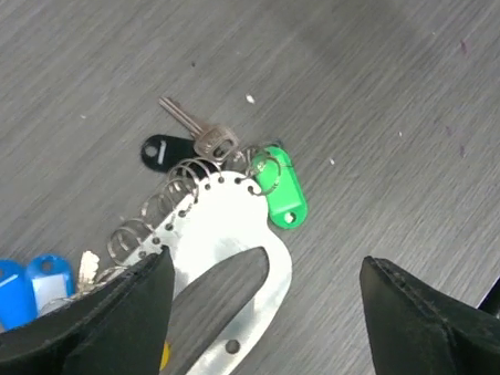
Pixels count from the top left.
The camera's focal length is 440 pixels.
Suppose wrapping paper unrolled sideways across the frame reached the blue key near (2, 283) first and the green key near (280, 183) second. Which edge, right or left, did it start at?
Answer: Left.
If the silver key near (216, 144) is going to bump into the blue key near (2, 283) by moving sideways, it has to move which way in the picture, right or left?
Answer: Left.
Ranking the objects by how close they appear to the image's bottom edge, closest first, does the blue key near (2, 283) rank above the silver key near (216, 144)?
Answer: Yes.
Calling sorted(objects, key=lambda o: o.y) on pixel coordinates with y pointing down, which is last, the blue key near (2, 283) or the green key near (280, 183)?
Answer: The blue key.
